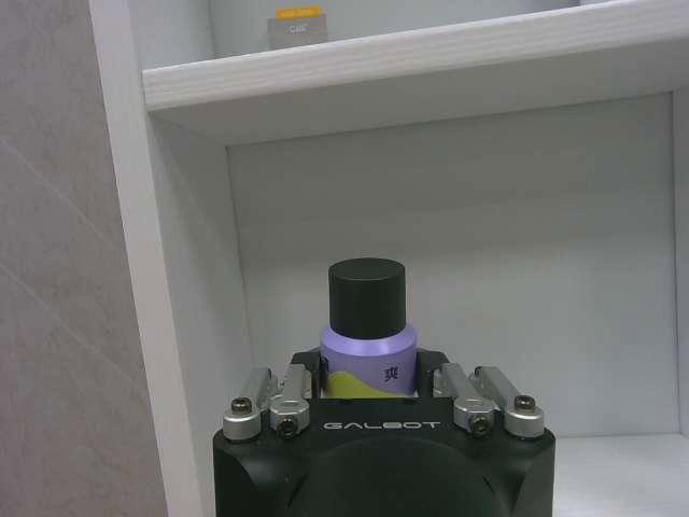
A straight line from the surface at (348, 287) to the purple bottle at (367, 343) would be 3 centimeters long.
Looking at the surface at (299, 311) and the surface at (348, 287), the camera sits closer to the surface at (348, 287).
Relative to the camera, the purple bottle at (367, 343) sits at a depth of 19 centimeters.
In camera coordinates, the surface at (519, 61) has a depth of 16 centimeters.
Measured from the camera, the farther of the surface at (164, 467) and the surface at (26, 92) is the surface at (26, 92).
